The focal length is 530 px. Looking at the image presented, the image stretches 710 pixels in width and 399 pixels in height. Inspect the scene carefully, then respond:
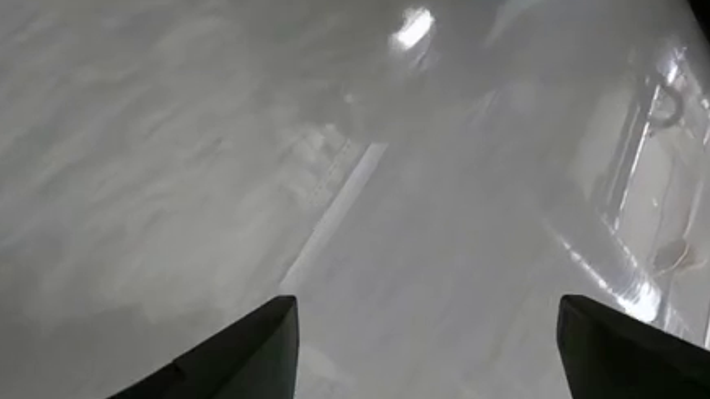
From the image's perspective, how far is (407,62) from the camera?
8.98 inches

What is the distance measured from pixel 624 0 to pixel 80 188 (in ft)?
1.179

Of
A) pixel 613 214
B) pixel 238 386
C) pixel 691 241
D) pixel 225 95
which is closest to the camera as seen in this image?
pixel 238 386

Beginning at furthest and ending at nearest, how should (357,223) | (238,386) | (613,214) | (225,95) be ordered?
(613,214), (357,223), (225,95), (238,386)

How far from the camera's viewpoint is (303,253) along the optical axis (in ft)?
0.600

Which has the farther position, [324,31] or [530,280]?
[530,280]

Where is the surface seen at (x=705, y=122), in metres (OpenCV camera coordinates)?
(0.279, -0.061, 0.410)

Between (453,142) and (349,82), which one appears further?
(453,142)

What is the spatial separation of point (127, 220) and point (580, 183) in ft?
0.778

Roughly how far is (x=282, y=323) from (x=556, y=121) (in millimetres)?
241

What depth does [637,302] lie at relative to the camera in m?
0.310

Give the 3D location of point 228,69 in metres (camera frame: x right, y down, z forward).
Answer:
(-0.041, -0.043, 0.179)

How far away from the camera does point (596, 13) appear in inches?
13.10

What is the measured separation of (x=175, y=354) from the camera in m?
0.152

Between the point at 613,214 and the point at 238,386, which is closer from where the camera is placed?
the point at 238,386

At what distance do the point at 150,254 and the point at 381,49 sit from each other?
124 millimetres

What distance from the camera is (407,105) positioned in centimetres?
22.4

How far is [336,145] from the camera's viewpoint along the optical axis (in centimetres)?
19.9

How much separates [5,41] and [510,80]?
0.213 metres

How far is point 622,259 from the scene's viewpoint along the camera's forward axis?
0.307 metres

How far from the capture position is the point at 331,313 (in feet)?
0.608

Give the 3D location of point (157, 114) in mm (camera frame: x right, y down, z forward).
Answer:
(-59, -25, 162)

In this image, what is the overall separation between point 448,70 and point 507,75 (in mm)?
43
